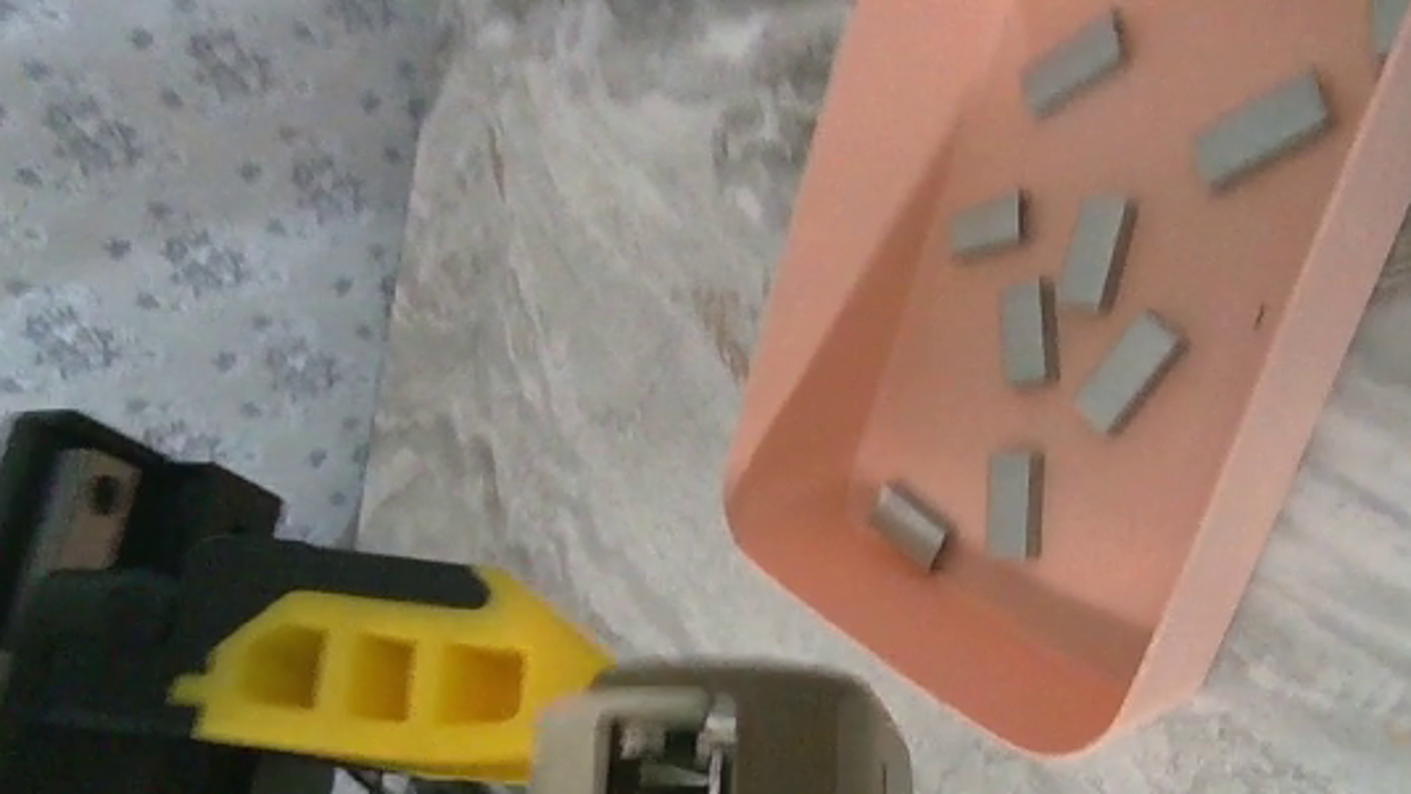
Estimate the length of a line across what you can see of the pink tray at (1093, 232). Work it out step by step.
Real size ≈ 13.3 cm
Edge pixels: (822, 116), (1348, 342)
Size in the image = √((1348 - 822)² + (342 - 116)²) = 572 px
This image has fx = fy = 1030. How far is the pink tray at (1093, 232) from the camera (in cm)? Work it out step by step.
Depth = focal length × real size / size in the image = 1030 × 13.3 / 572 = 23.9 cm
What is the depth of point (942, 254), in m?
0.283
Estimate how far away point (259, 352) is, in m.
0.644
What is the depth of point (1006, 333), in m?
0.260
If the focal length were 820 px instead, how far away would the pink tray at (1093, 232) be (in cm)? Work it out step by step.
Depth = focal length × real size / size in the image = 820 × 13.3 / 572 = 19.1 cm
